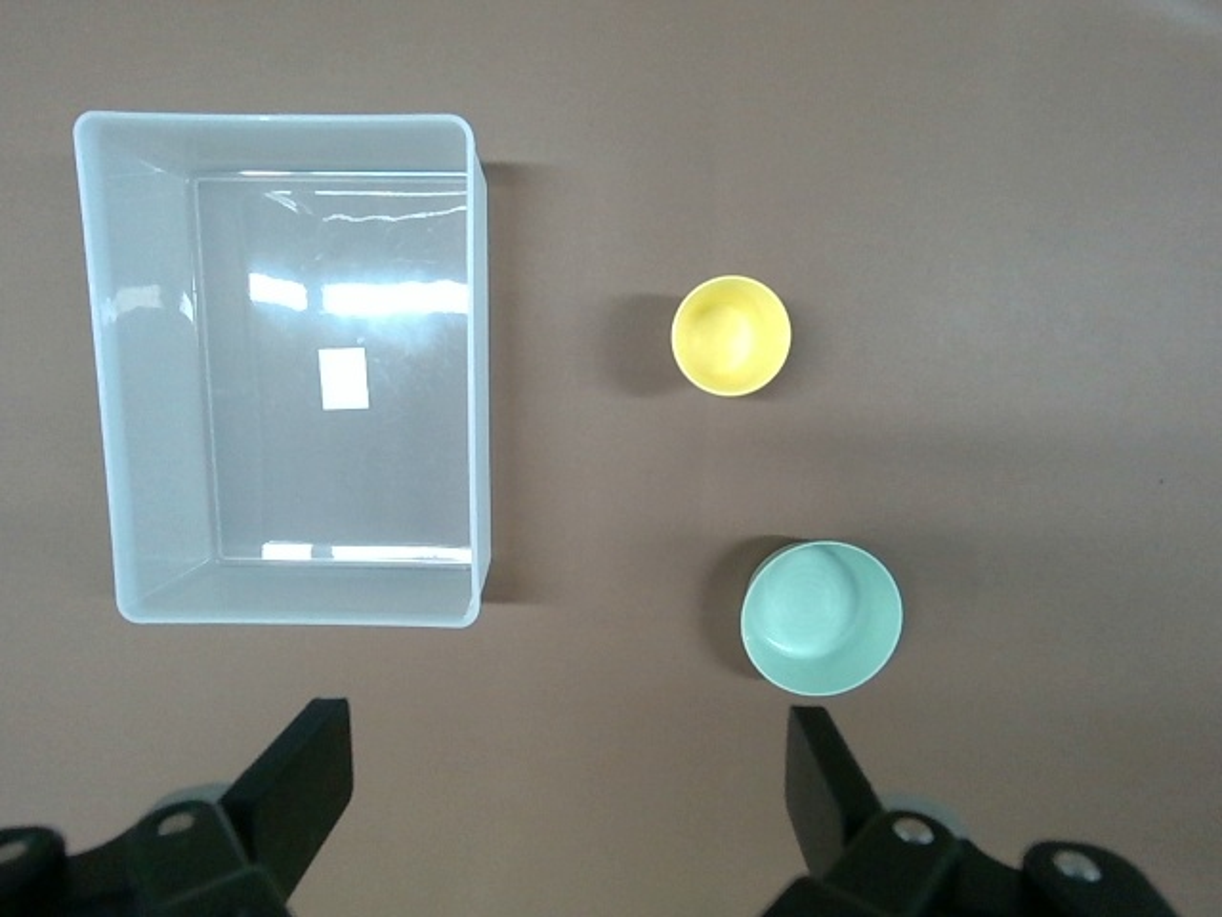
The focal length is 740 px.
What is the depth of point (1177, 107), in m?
0.53
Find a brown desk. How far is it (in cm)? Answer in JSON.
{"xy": [1032, 193], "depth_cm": 54.3}
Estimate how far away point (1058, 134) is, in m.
0.54
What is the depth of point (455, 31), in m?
0.53
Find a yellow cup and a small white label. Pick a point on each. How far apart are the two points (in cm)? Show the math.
Yellow cup: at (730, 337), depth ~ 55.4 cm
Small white label: at (344, 381), depth ~ 56.4 cm
Offset in the image plane ~ 29.4 cm
Depth offset = 56.4 - 55.4 = 1.0 cm
Distance = sqrt(offset in the image plane**2 + depth offset**2) = sqrt(29.4**2 + 1.0**2) = 29.4 cm
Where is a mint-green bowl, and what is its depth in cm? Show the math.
Location: (821, 616)
Opposite edges: (739, 618), (904, 618)
Size in pixels = 904 - 739 = 165 px
Physical size ~ 12.2 cm
Distance from the camera = focal length * physical size / size in pixels = 740 * 12.2 / 165 = 54.7 cm
